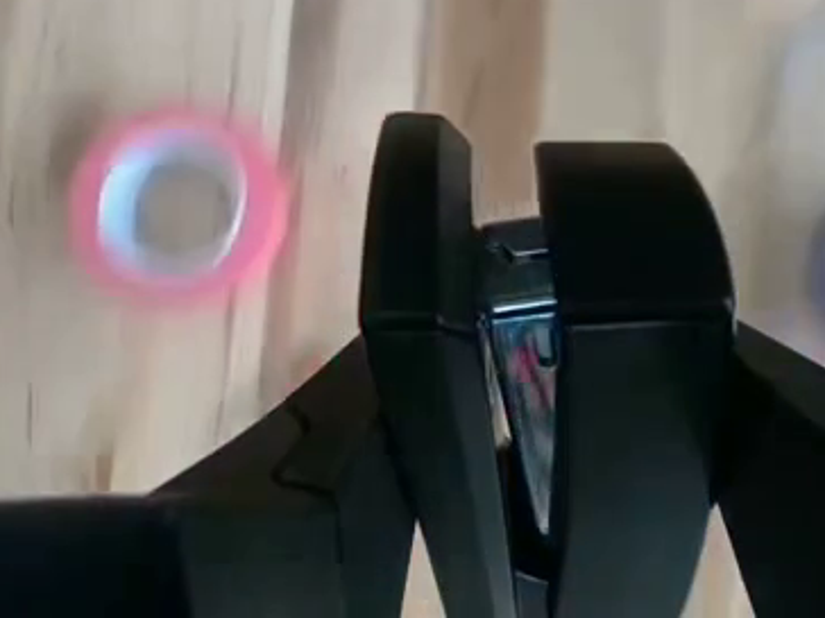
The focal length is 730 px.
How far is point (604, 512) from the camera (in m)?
0.086
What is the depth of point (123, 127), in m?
0.230
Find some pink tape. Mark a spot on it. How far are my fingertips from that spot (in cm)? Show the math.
Where the fingertips would meet: at (570, 335), depth ≈ 10.9 cm
Pink tape: at (175, 134), depth ≈ 24.2 cm
Forward = object depth - fingertip depth = 24.2 - 10.9 = 13.3 cm
Right of the fingertips ≈ -11.8 cm
Down from the fingertips ≈ -4.4 cm
Distance = √(forward² + right² + down²) = √(13.3² + (-11.8)² + (-4.4)²) = 18.3 cm
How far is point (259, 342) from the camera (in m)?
0.244
